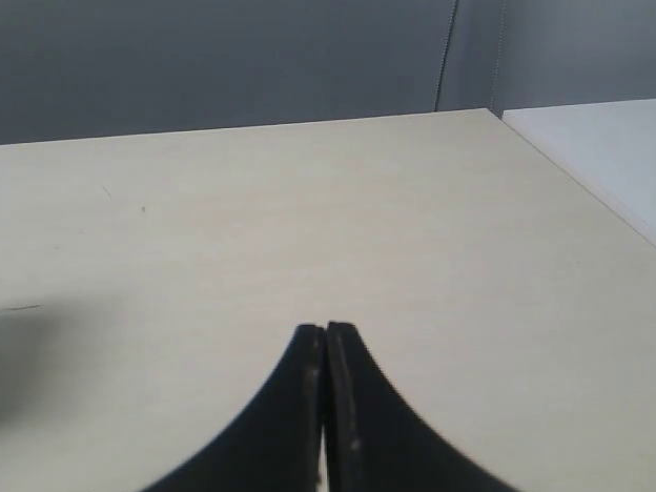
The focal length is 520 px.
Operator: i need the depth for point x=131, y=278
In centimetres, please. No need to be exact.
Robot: 42 centimetres
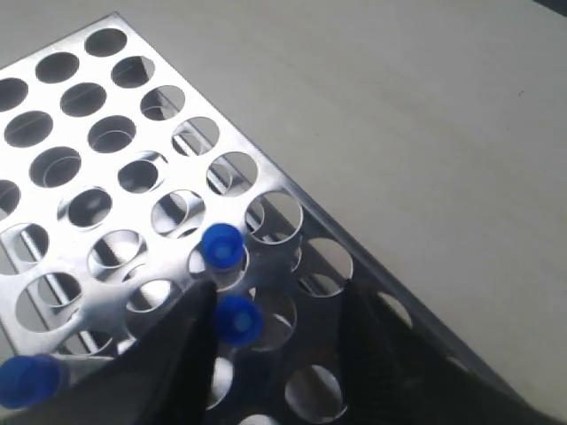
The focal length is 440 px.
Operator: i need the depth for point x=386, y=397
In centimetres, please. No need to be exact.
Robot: 8 centimetres
